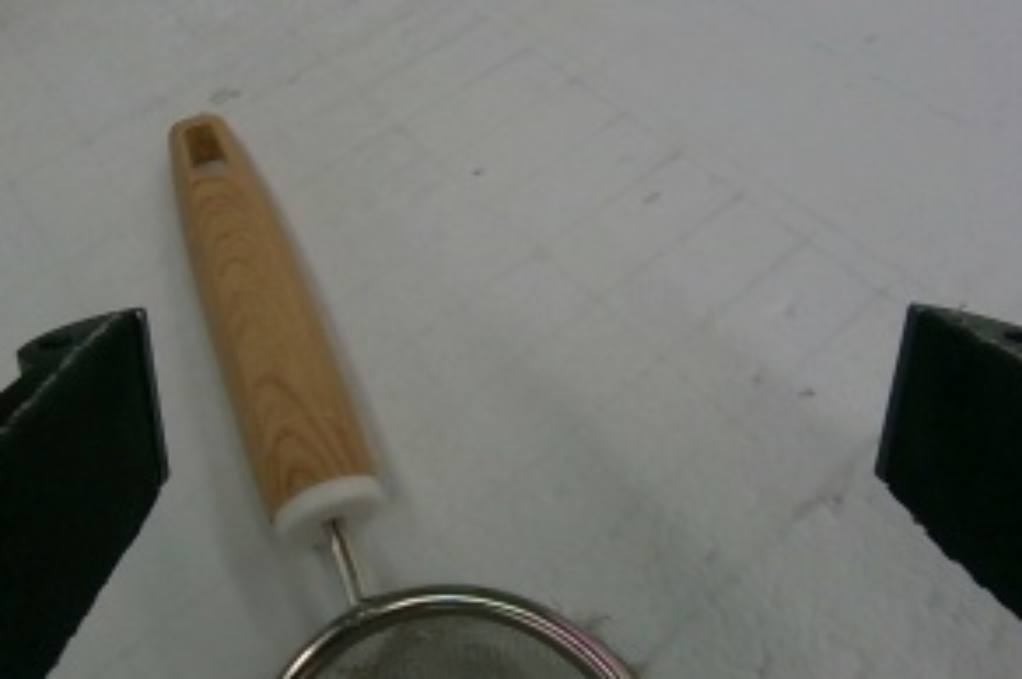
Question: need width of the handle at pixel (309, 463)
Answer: 21 millimetres

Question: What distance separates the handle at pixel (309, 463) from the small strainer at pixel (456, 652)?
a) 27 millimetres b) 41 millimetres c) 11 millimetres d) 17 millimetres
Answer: b) 41 millimetres

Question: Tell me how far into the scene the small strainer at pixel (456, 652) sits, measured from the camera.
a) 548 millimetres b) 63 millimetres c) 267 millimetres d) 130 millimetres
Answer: d) 130 millimetres

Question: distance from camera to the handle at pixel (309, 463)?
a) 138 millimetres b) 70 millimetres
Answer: a) 138 millimetres

